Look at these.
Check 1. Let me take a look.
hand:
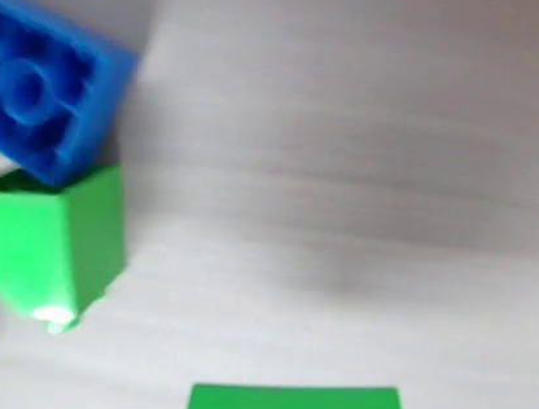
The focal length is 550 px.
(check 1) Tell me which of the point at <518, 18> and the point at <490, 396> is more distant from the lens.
the point at <490, 396>
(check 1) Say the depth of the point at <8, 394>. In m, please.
0.160 metres
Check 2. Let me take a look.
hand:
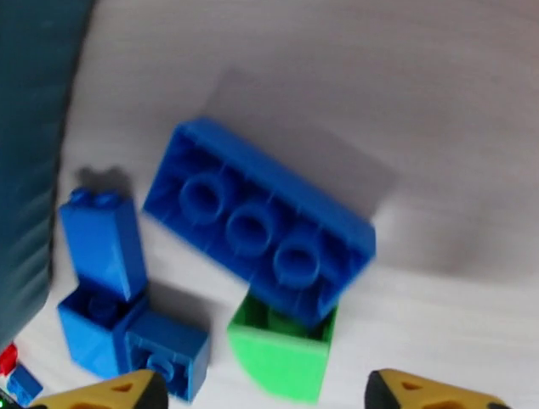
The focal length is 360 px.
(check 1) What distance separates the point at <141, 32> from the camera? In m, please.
0.122 metres
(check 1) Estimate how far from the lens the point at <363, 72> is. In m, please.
0.117 metres
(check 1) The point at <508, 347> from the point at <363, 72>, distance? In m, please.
0.079 metres
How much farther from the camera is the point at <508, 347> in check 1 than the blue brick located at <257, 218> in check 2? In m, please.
0.029 metres
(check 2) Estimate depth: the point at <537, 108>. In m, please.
0.080 metres
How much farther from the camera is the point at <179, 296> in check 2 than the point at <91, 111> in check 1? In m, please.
0.033 metres
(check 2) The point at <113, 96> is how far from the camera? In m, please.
0.119 metres
